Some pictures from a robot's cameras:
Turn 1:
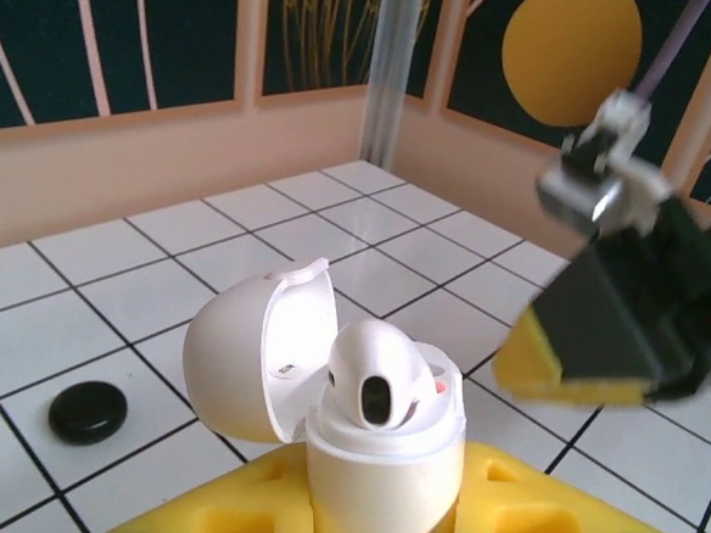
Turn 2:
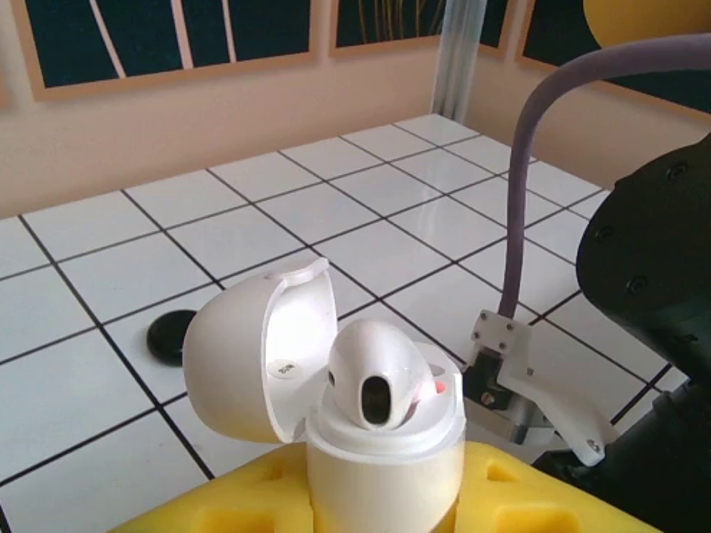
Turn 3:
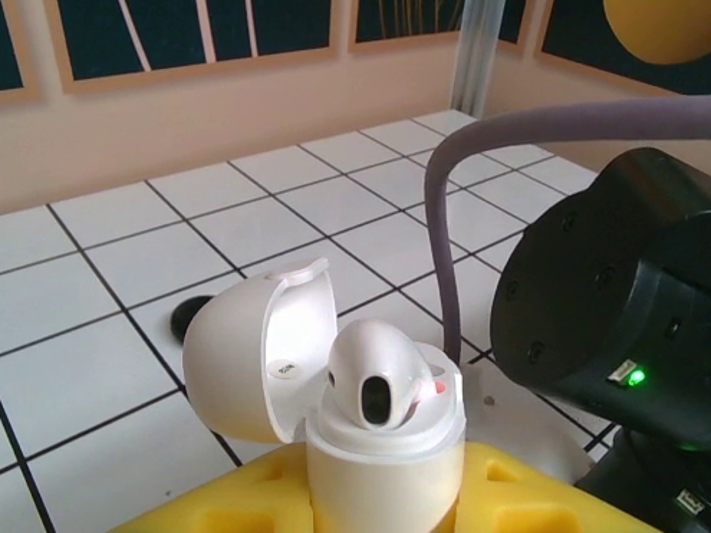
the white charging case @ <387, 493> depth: 6.7 centimeters
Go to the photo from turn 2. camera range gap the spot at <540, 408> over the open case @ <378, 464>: 16.6 centimeters
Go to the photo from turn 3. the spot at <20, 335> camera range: 41.6 centimeters
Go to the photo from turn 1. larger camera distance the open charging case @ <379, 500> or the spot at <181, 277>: the spot at <181, 277>
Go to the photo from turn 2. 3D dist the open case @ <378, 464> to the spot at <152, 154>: 62.2 centimeters
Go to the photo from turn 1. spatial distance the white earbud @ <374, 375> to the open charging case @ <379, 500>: 1.5 centimeters
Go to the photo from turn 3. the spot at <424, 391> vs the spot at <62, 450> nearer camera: the spot at <424, 391>
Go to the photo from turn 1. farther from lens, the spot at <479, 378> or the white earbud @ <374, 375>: the spot at <479, 378>
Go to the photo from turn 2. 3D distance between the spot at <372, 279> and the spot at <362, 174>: 21.5 centimeters
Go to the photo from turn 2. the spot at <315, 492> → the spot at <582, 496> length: 3.5 centimeters
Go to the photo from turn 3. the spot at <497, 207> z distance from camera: 63.6 centimeters
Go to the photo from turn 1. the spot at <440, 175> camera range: 87.7 centimeters
